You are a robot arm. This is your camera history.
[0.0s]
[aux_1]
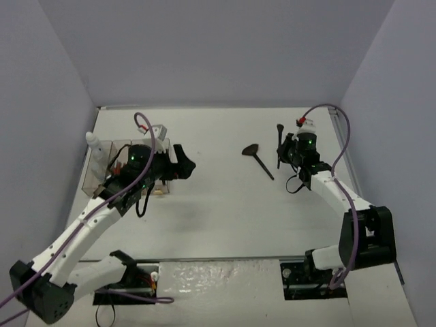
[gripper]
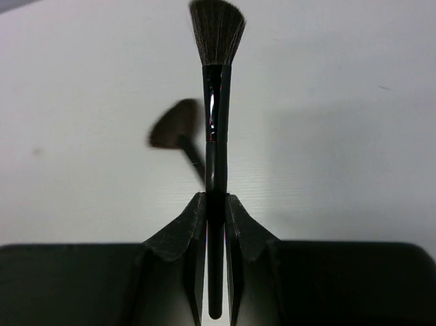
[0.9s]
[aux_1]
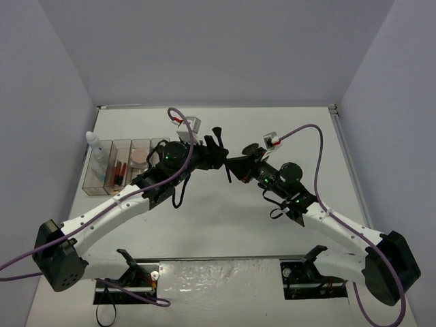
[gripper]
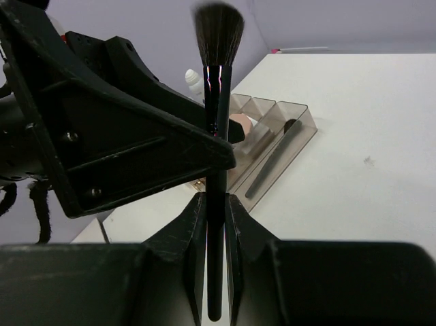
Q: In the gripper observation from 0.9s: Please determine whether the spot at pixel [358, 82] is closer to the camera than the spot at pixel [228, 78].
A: No
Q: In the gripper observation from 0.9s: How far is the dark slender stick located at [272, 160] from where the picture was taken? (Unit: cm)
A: 47.6
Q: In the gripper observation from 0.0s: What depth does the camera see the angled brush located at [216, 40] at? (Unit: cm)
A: 13.6
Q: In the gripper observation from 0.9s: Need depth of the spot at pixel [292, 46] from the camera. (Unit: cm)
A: 79.5
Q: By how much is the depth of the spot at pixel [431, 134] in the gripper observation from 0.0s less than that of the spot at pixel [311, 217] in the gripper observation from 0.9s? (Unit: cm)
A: 17.2
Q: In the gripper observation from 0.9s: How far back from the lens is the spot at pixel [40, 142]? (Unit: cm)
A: 12.1
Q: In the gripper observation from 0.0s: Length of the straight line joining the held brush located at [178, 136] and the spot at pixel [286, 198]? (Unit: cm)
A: 13.3
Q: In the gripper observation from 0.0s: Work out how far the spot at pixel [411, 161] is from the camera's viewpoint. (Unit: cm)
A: 23.0
